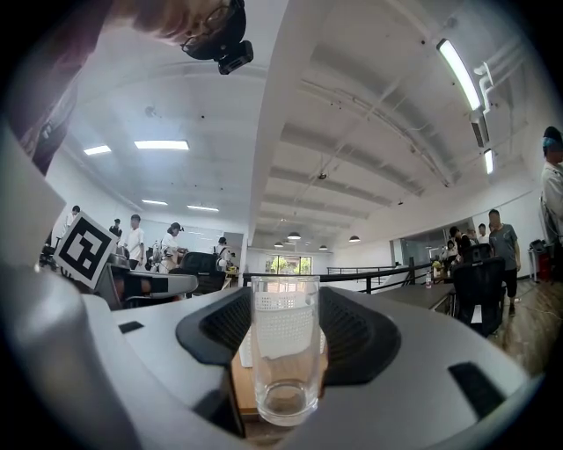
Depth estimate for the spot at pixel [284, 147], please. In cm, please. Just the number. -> 284.3
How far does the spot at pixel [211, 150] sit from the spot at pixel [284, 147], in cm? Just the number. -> 181.8
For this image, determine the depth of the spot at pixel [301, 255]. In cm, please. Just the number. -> 662.0
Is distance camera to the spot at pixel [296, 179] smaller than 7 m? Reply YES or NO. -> YES
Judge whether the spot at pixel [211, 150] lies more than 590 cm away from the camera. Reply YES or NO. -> NO
